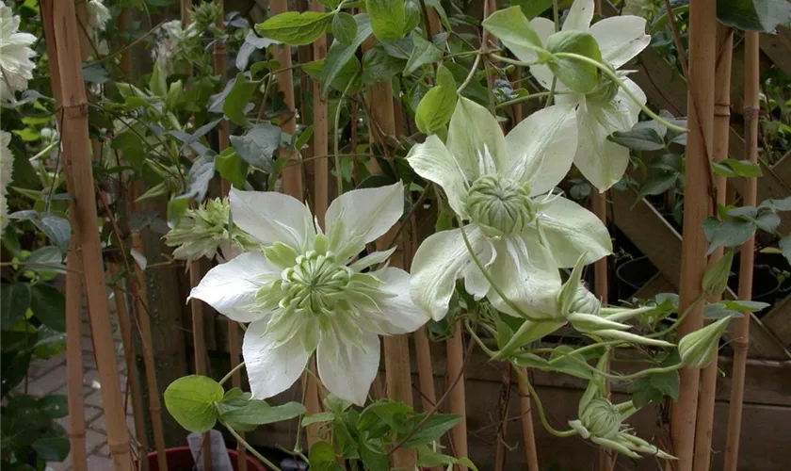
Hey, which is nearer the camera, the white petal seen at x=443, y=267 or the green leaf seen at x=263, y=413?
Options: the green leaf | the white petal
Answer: the white petal
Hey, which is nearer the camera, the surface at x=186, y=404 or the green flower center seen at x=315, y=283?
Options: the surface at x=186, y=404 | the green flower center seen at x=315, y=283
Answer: the green flower center seen at x=315, y=283
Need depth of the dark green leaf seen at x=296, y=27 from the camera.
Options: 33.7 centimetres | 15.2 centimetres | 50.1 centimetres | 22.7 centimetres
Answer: 50.1 centimetres
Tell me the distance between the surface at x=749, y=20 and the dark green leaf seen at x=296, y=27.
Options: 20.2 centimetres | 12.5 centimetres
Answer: 20.2 centimetres
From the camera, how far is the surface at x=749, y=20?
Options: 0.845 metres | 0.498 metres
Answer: 0.498 metres
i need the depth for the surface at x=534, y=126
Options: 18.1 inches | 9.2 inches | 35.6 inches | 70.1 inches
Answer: 18.1 inches
